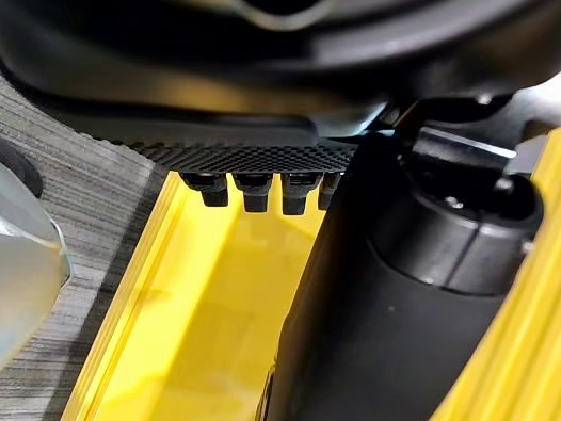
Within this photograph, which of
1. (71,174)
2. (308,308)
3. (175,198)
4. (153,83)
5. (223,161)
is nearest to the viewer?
(153,83)

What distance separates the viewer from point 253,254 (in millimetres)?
482

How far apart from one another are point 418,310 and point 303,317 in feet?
0.084

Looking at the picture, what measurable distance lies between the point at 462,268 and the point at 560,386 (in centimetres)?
13.9

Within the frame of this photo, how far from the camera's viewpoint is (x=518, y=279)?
0.155m

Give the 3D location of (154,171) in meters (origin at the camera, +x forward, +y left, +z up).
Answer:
(0.587, 0.228, 0.069)

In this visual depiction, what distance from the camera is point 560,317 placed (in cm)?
14.0

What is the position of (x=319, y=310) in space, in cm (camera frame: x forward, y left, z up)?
(6.5, -0.8, -2.1)

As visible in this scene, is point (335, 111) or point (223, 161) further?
point (223, 161)

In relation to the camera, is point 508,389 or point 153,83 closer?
point 153,83

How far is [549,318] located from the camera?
0.467 feet

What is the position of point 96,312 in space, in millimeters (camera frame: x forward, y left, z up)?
(563, 330, -185)

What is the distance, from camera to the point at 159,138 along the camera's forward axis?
65 mm

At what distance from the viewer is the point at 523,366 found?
0.142 m

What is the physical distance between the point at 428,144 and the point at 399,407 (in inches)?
2.13

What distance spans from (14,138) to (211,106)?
1.848ft

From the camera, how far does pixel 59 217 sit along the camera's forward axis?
0.510 m

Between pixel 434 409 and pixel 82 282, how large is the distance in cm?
61.5

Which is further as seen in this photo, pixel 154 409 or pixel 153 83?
pixel 154 409

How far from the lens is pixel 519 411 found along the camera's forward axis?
0.448 ft

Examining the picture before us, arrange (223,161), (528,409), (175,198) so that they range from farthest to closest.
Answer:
(175,198)
(528,409)
(223,161)

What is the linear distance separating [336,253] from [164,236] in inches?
14.70

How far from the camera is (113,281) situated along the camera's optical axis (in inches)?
22.55
